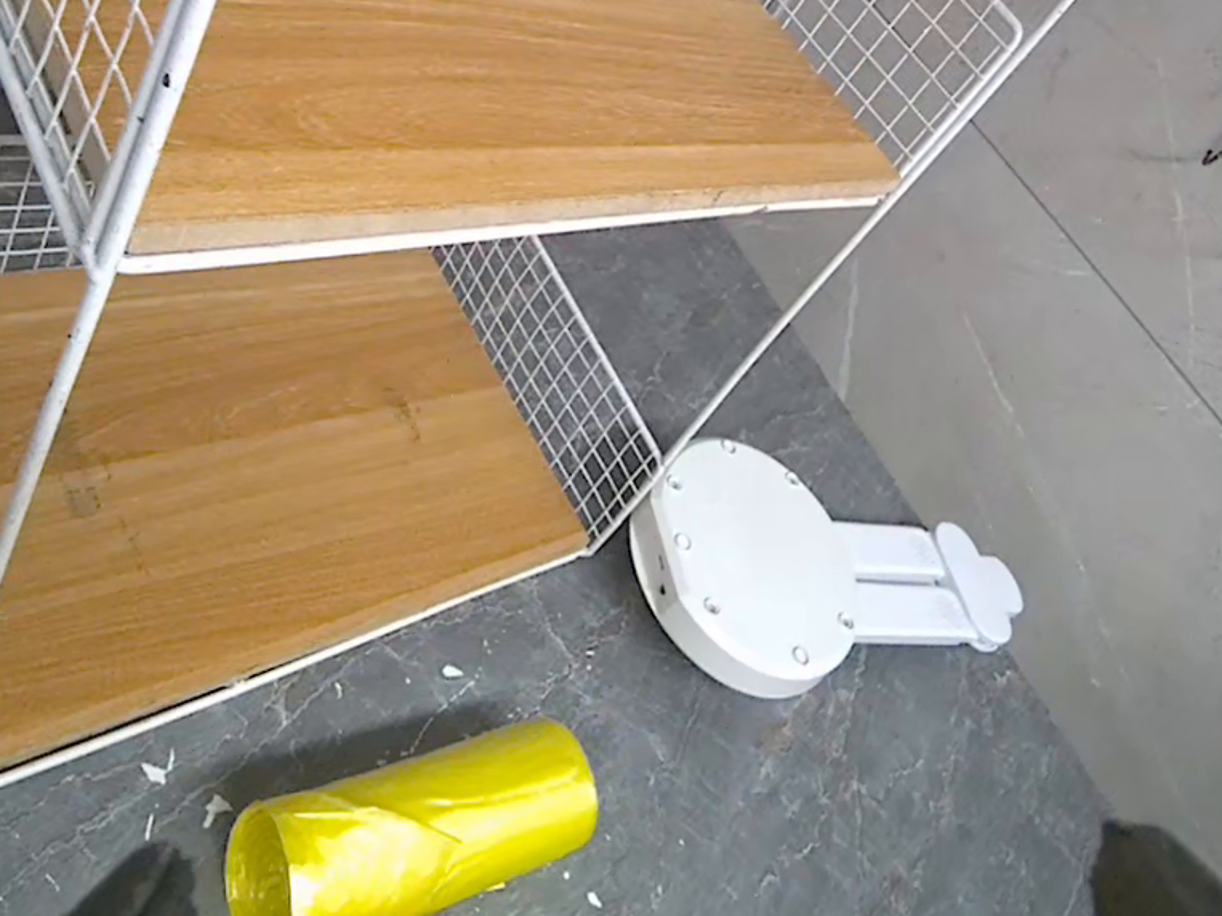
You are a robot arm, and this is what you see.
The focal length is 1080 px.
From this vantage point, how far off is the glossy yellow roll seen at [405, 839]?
36.3cm
